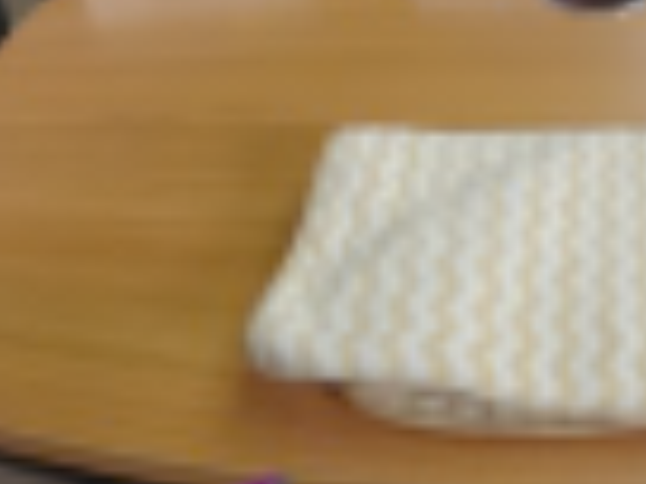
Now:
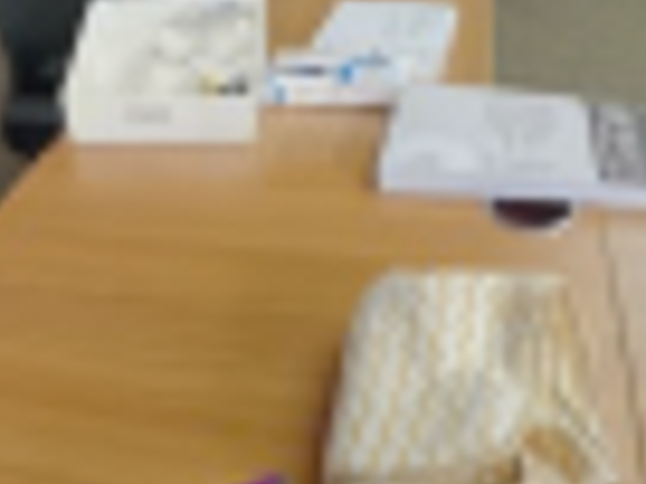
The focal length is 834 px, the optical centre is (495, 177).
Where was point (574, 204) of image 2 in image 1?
out of view
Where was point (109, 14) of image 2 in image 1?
out of view
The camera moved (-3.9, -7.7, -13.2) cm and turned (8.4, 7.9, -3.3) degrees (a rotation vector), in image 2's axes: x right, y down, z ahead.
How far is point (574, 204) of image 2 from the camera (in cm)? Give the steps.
Same point in image 1: out of view, so can't triangulate
Depth ≈ 79.8 cm
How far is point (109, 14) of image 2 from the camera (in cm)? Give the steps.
Same point in image 1: out of view, so can't triangulate
Depth ≈ 89.5 cm
